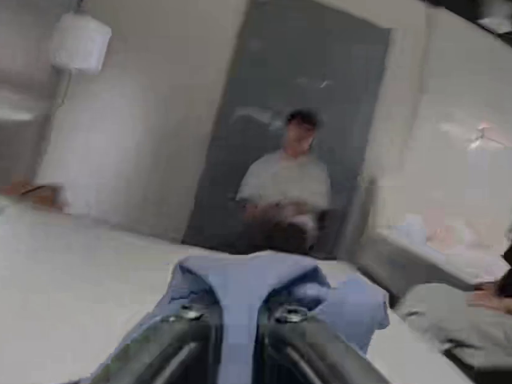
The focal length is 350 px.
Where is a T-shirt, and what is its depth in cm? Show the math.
Position in the image: (278, 177)
Edge pixels: (245, 175), (329, 183)
Size in the image = √((329 - 245)² + (183 - 175)²) = 84 px
Actual size ≈ 50.0 cm
Depth = focal length × actual size / size in the image = 350 × 50.0 / 84 = 208.3 cm
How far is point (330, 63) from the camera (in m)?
3.028
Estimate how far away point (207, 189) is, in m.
2.898
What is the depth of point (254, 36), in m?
2.911
